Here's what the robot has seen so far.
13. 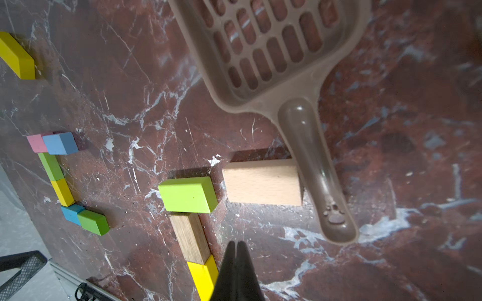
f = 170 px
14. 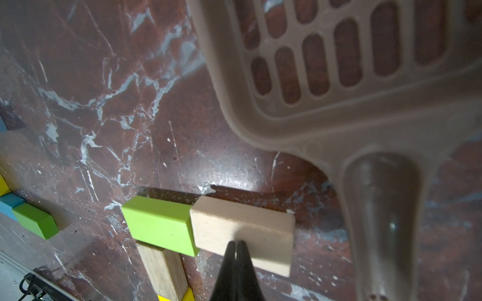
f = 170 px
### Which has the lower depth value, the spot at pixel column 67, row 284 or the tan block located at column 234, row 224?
The tan block located at column 234, row 224 is nearer the lens.

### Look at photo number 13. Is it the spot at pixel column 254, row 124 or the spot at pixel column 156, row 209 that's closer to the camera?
the spot at pixel column 254, row 124

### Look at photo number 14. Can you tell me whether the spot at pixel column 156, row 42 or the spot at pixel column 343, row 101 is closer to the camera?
The spot at pixel column 343, row 101 is closer.

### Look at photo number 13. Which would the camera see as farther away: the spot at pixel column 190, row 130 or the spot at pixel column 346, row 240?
The spot at pixel column 190, row 130, by depth.

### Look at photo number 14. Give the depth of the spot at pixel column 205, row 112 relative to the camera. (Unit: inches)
Close to 3.6 inches.

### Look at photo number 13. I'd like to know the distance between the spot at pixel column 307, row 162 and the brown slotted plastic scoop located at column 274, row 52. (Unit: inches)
approx 2.7 inches

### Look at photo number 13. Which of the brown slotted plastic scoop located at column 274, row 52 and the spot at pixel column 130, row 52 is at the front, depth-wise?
Closer: the brown slotted plastic scoop located at column 274, row 52

